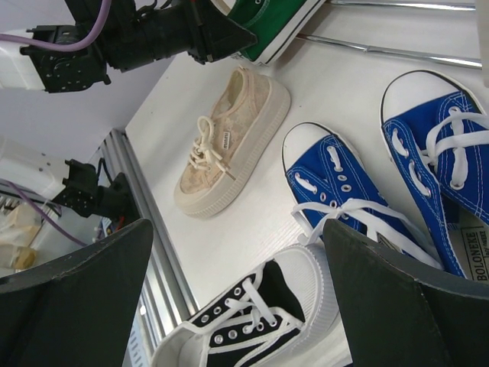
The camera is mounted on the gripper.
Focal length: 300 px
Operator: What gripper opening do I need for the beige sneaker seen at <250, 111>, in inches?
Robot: About 4.0 in.
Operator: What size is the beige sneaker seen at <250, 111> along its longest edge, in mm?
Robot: About 236 mm.
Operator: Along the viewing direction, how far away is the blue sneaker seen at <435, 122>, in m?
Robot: About 0.275 m.
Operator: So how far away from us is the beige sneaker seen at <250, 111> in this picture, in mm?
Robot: About 419 mm.
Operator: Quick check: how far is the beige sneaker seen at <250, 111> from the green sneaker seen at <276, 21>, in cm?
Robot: About 14.0 cm.
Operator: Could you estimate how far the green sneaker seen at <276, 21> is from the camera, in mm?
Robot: About 430 mm.
